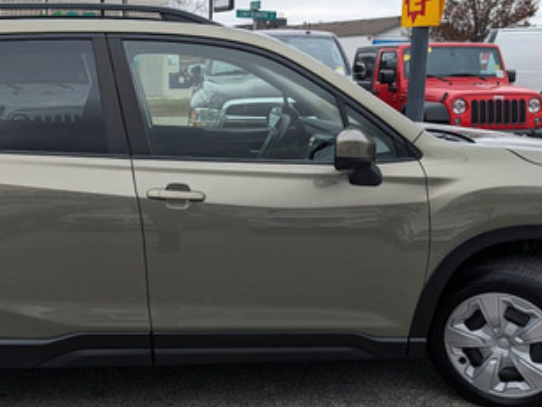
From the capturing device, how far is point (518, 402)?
381 centimetres

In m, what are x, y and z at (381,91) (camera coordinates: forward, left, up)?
(14.13, -1.80, 1.83)

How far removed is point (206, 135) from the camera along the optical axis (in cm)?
356

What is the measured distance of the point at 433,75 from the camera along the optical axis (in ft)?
42.2

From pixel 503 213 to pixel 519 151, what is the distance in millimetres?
363

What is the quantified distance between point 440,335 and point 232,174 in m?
1.25

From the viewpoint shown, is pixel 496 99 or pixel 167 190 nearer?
pixel 167 190

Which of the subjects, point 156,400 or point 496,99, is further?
point 496,99

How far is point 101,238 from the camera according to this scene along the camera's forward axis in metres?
3.38

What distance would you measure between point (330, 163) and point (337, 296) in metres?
0.58

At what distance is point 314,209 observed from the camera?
3522mm

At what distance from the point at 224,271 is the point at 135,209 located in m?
0.46

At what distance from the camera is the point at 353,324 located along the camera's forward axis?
12.0 ft

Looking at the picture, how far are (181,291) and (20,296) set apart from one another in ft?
2.27

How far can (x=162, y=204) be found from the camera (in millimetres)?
3396

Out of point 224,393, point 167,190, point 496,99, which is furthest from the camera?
point 496,99

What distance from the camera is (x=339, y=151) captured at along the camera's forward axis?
11.3ft

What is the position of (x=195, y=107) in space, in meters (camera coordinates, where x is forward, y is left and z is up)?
(3.58, 0.33, 0.41)

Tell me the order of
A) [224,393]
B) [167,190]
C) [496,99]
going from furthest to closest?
[496,99] > [224,393] > [167,190]

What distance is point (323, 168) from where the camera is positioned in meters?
3.59

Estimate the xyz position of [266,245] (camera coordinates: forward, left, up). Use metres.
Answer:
(3.50, 0.02, -0.18)

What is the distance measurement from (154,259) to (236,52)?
0.99 m
